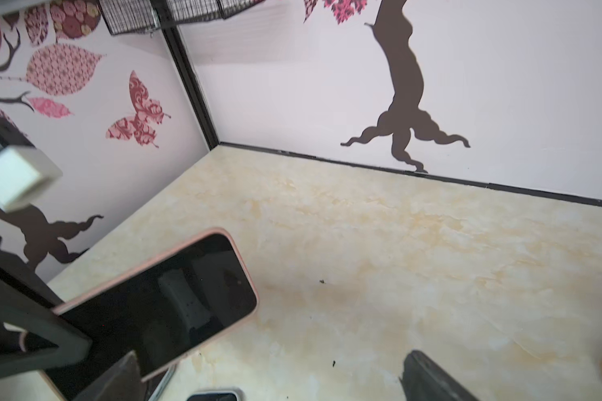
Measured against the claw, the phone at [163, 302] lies left.
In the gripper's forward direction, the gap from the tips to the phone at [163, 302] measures 3 inches.
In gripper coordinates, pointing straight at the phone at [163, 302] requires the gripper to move down.
